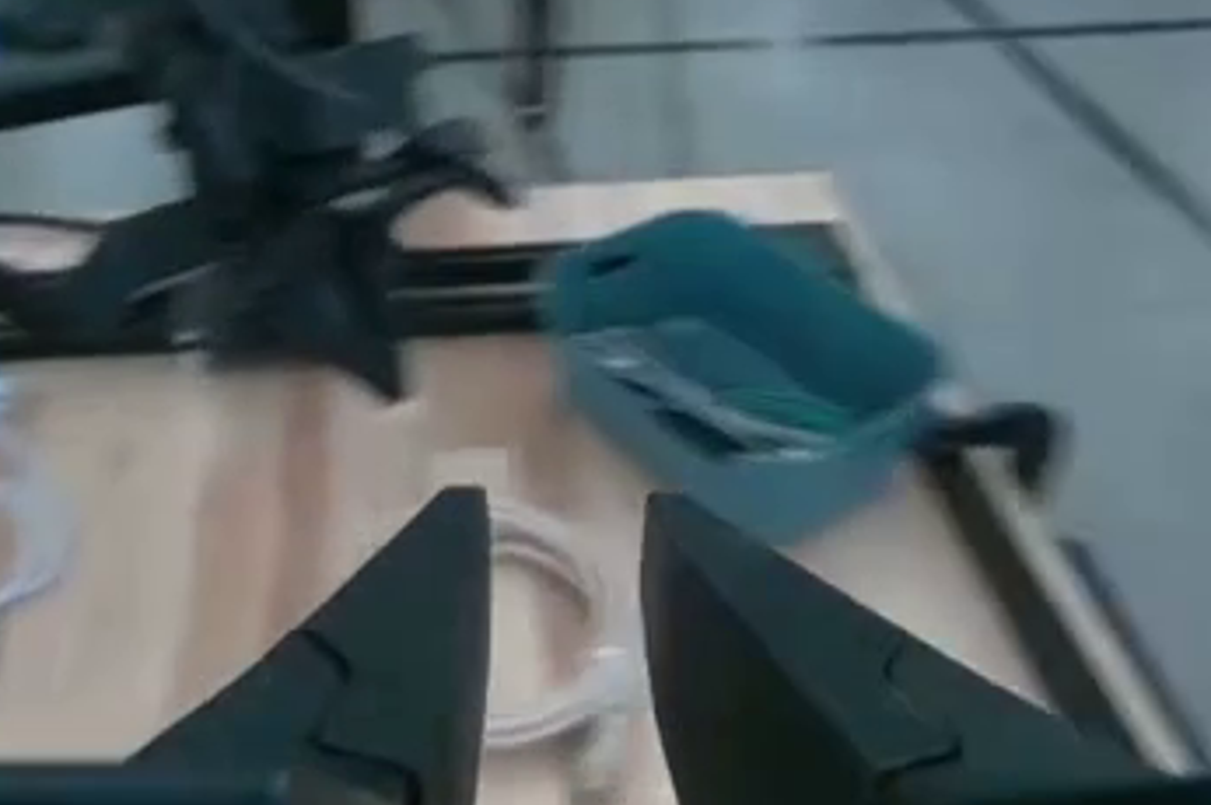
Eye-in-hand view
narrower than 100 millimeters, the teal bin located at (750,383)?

Nope.

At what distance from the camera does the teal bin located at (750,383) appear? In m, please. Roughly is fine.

0.67

